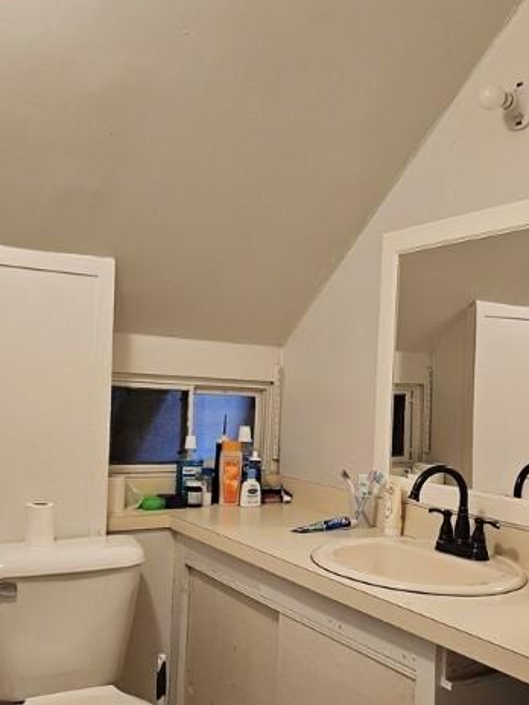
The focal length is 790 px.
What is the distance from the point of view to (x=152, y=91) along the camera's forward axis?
1919 mm

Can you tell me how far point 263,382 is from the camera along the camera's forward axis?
2.74 m

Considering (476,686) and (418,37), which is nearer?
(476,686)

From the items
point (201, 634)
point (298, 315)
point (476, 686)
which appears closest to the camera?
point (476, 686)

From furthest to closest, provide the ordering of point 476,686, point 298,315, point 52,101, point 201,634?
point 298,315, point 201,634, point 52,101, point 476,686

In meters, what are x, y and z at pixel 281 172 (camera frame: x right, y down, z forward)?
(0.05, -0.49, 2.19)

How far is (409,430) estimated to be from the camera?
2.12 meters

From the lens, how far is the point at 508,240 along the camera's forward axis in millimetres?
1895

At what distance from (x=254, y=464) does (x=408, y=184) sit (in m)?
0.99

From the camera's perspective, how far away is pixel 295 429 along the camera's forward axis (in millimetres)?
2646

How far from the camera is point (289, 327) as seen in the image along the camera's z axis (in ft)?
8.82

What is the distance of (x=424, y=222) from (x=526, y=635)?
4.01 ft

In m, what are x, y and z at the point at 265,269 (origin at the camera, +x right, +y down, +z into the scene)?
(0.00, -0.25, 2.45)

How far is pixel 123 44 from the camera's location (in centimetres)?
182

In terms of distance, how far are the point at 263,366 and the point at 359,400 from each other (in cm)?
50

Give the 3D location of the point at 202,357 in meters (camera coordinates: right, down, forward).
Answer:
(-0.20, 0.02, 2.63)

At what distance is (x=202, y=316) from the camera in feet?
8.35

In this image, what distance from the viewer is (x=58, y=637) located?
1901 mm

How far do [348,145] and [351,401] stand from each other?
0.73m

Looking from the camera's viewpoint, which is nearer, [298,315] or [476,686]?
[476,686]

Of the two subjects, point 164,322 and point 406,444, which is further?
point 164,322

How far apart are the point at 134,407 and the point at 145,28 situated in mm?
1186

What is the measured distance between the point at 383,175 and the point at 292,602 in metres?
1.21
